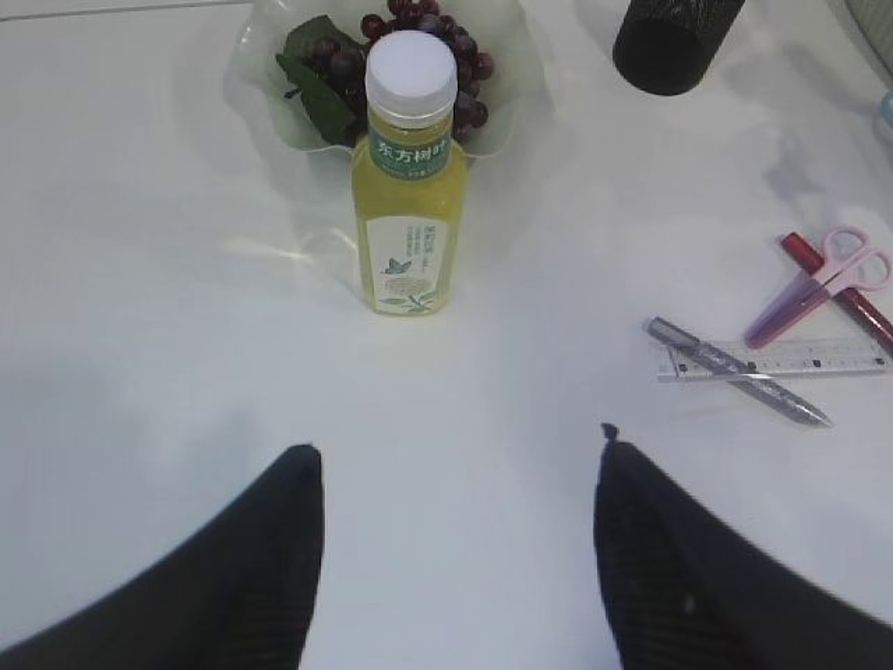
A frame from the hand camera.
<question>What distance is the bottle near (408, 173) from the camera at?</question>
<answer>~336 mm</answer>
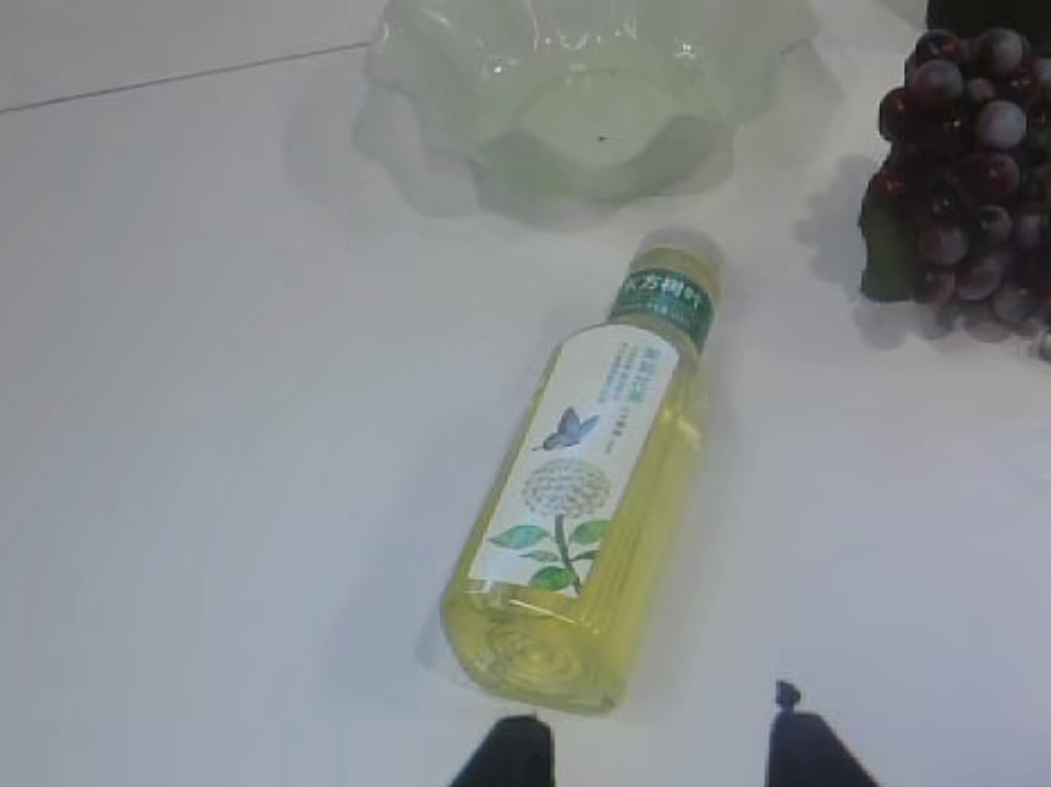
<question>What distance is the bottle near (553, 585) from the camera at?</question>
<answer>~345 mm</answer>
